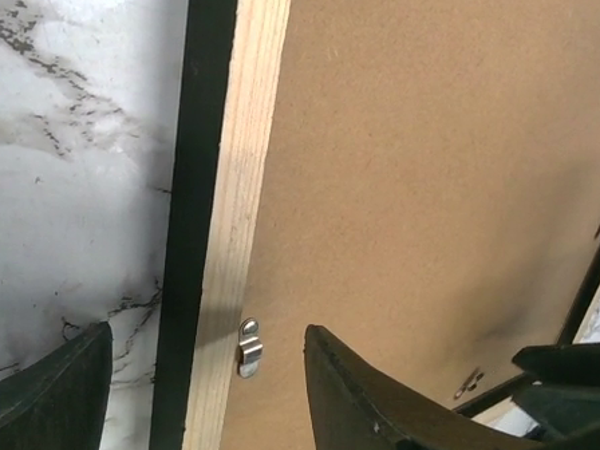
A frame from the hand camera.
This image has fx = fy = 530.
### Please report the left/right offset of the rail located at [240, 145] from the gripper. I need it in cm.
Probably 0.9 centimetres right.

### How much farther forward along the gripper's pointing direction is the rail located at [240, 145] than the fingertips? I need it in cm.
Something like 2.5 centimetres.

